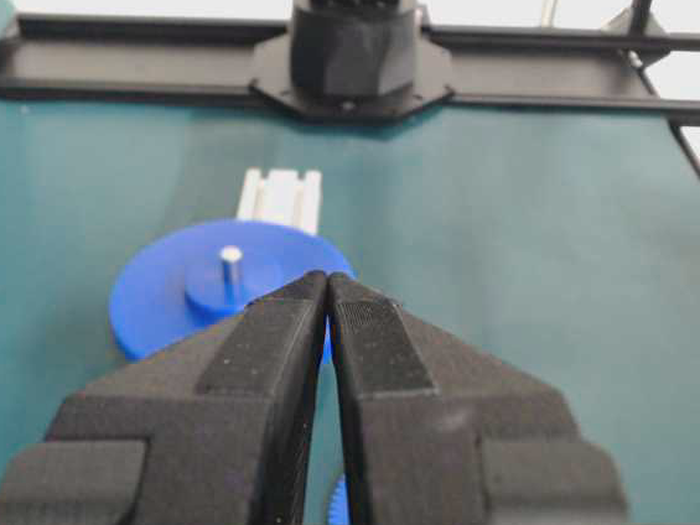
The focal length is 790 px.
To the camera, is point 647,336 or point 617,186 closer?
point 647,336

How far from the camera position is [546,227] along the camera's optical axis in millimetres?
656

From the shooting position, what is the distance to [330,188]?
70.4cm

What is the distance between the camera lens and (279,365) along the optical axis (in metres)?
0.11

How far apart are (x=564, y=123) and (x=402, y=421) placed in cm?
79.3

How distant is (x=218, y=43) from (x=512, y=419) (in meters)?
0.88

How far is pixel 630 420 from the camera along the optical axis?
471mm

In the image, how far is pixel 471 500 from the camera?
3.35 inches

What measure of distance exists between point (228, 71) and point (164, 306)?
17.17 inches

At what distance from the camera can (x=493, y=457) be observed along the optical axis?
0.09m

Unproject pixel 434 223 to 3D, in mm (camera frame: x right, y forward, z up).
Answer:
(70, 657, 33)

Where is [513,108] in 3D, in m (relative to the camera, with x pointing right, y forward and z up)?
(0.174, 0.839, 0.164)

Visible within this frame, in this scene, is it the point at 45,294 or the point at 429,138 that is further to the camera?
the point at 429,138

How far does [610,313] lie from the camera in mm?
559

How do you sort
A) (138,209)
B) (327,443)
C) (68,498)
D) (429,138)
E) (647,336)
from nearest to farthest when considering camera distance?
(68,498)
(327,443)
(647,336)
(138,209)
(429,138)

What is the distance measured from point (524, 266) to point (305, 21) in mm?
317

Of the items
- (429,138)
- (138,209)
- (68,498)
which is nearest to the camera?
(68,498)

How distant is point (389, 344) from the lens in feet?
0.37

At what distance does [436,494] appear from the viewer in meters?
0.09

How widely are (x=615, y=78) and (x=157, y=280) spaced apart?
59.8cm

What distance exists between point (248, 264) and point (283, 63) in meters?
0.41

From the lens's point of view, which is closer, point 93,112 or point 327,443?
point 327,443

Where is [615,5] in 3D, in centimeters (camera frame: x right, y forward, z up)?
(35.4, 104.9, 34.4)
